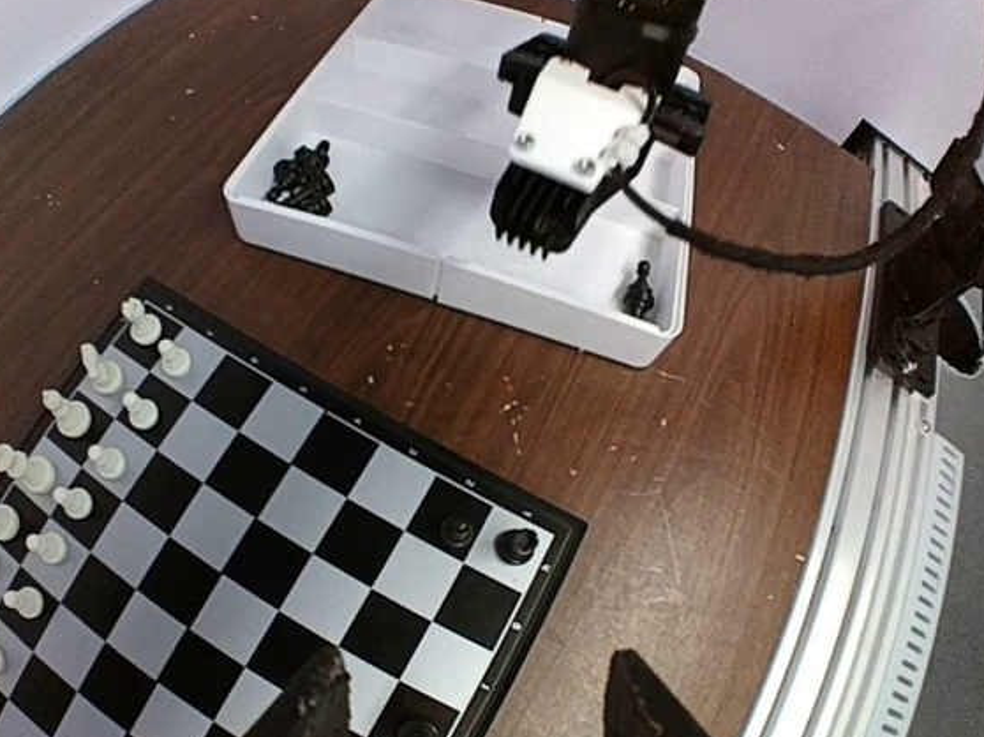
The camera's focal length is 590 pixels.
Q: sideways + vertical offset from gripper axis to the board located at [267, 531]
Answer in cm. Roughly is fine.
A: left by 10 centimetres, down by 9 centimetres
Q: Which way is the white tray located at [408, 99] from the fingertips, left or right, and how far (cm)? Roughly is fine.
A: left by 5 centimetres
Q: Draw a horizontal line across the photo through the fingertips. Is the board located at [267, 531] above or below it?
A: above
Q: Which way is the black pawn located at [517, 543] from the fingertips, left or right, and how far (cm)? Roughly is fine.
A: right by 2 centimetres
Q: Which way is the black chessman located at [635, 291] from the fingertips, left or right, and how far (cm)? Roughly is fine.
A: right by 9 centimetres
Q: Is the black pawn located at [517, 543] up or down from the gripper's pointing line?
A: down
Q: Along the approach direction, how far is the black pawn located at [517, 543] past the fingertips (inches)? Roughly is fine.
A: roughly 6 inches
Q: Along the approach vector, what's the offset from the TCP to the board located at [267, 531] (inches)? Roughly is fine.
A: roughly 6 inches
